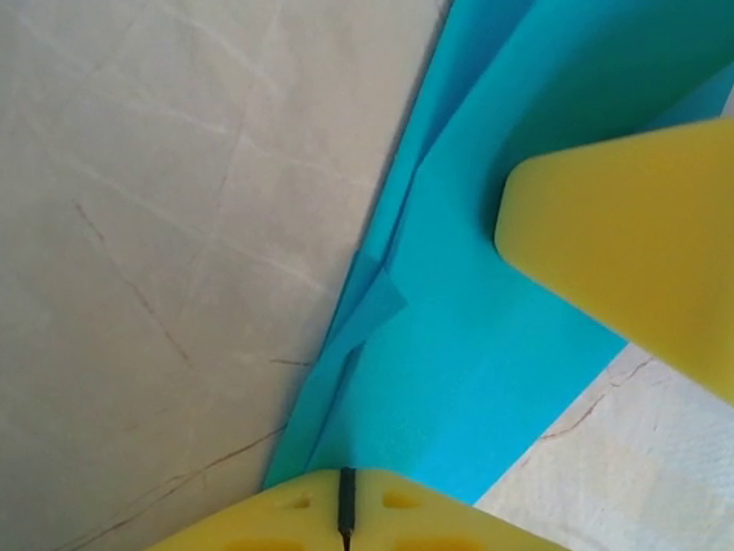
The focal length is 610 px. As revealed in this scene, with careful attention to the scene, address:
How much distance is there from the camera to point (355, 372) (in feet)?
0.286

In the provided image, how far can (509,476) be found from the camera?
0.425 feet

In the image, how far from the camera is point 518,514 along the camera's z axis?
0.138 meters

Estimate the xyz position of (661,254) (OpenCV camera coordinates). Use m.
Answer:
(0.035, -0.003, 0.073)

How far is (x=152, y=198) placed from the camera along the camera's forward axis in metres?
0.061

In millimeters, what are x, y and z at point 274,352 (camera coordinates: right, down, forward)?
(-12, 10, 78)

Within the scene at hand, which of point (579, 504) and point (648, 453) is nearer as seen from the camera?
point (579, 504)

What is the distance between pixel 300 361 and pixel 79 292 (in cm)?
3.1

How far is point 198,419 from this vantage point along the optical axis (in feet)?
0.240

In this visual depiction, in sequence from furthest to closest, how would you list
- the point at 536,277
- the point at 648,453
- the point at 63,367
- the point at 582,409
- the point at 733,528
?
1. the point at 733,528
2. the point at 648,453
3. the point at 582,409
4. the point at 536,277
5. the point at 63,367

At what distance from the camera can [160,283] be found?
64 millimetres

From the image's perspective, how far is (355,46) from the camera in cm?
7.1

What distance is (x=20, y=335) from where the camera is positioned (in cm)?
5.7

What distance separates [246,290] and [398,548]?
0.035 m

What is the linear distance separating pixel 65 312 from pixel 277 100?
32 mm

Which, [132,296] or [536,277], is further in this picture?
[536,277]

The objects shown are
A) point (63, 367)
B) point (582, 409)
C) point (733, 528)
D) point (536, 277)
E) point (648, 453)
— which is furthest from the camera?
point (733, 528)

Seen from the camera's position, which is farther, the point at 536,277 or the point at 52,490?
the point at 536,277

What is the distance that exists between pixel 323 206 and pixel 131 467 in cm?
3.9

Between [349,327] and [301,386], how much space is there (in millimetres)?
10

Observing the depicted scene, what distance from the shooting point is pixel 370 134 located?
0.077 meters

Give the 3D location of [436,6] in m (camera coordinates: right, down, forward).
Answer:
(0.009, -0.035, 0.078)
